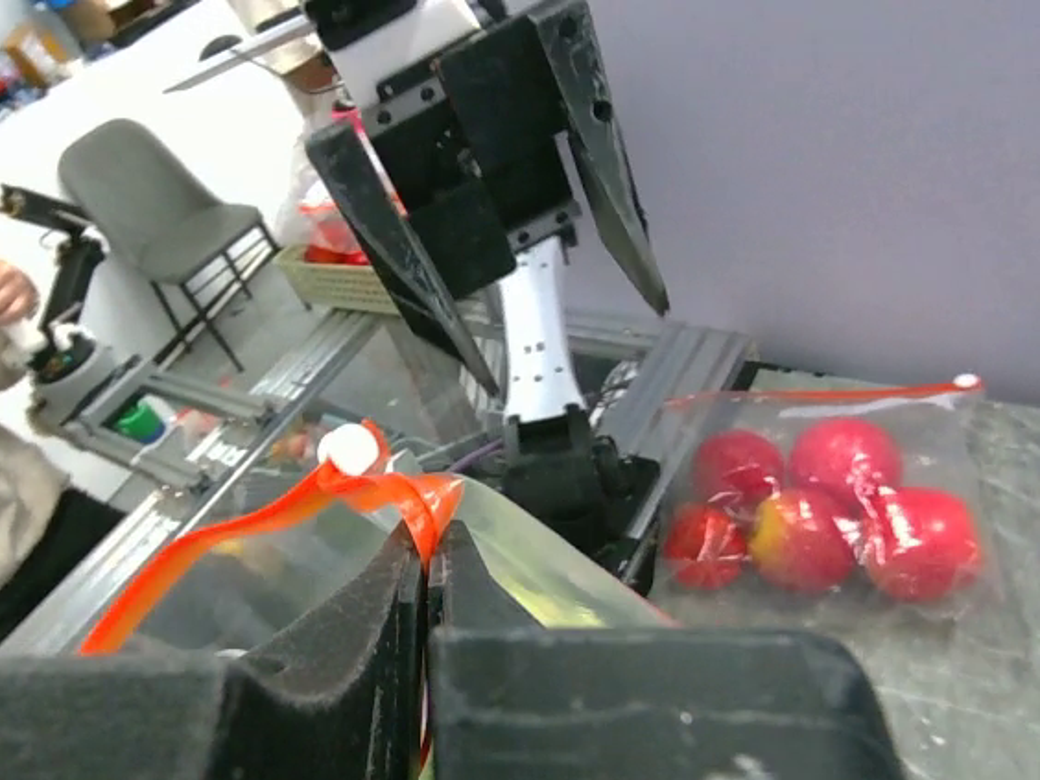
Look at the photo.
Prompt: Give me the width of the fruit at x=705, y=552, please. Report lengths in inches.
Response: roughly 2.2 inches

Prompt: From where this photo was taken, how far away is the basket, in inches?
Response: Maybe 39.1 inches.

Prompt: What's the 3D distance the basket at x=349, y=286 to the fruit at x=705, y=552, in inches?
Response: Around 25.0 inches, point to point.

